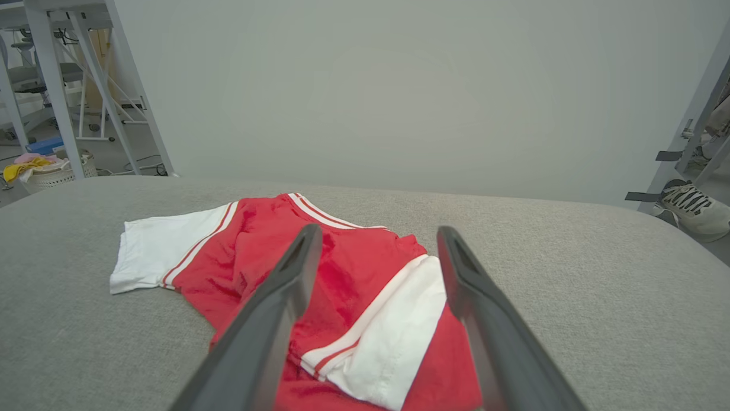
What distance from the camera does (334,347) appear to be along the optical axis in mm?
189

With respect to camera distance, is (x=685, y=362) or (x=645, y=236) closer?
(x=685, y=362)

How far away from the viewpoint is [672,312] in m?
0.242

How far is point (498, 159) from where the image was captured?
1.999 ft

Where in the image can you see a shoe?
[695, 211]

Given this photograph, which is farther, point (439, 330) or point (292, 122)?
point (292, 122)

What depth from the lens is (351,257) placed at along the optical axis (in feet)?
0.788

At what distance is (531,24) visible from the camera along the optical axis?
478 millimetres

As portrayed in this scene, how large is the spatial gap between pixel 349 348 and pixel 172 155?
33.34 inches

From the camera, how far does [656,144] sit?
0.529 metres

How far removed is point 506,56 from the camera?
20.11 inches

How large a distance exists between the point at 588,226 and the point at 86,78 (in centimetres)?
296.1

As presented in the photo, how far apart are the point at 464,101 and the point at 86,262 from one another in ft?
2.036

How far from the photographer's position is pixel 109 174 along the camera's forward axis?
1.483 metres

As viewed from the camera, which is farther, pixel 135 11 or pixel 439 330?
pixel 135 11

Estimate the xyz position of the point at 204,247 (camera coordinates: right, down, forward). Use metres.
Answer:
(-0.165, 0.044, 0.297)

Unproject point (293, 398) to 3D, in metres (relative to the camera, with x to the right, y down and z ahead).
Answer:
(-0.040, 0.110, 0.163)

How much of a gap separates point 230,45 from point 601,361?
2.505 feet

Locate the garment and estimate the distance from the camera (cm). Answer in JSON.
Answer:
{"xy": [346, 279], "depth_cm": 22.1}
